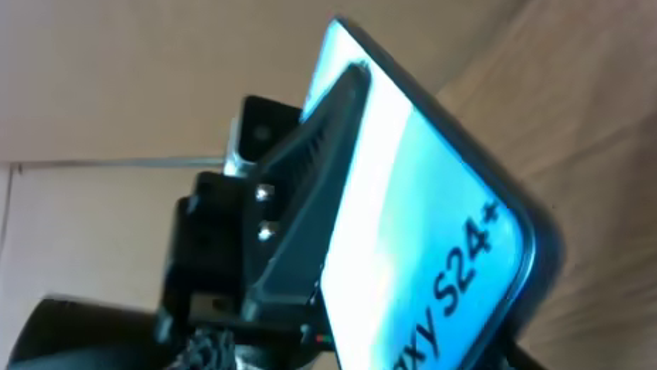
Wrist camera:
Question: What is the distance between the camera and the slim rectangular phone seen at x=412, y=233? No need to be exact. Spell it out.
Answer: One hundred five millimetres.

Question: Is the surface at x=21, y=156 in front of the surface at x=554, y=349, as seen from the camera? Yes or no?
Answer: No.

